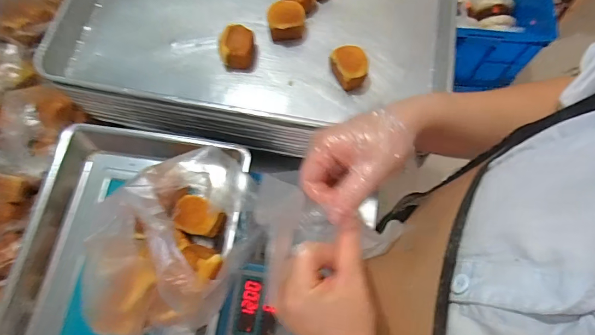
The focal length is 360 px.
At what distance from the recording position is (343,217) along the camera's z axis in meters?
0.30

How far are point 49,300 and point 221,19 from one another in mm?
505

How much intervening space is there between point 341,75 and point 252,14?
20.6cm

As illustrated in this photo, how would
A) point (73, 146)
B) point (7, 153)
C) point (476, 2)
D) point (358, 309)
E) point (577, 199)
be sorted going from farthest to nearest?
1. point (476, 2)
2. point (7, 153)
3. point (73, 146)
4. point (358, 309)
5. point (577, 199)

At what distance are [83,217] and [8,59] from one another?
360mm

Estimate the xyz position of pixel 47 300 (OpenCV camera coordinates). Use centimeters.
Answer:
(-35.2, 18.7, 50.7)

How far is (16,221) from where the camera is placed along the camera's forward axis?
1.765ft

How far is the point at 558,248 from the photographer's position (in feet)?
0.62

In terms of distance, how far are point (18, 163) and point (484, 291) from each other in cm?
67.3

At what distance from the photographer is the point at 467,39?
3.490ft

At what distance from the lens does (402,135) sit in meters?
0.30

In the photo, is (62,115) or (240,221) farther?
(62,115)

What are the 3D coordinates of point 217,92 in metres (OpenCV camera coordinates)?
(-0.124, -0.115, 0.558)

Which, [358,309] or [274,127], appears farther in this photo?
[274,127]

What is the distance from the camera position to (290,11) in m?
0.56

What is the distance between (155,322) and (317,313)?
22.9 centimetres

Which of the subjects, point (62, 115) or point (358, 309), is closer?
point (358, 309)

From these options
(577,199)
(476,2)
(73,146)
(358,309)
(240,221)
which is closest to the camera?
(577,199)

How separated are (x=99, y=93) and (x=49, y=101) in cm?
14.3

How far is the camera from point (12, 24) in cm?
67.8

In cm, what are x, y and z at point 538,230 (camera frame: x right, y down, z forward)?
(13.3, 3.5, 20.0)

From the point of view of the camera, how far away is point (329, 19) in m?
0.61

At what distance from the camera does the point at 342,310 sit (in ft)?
0.95
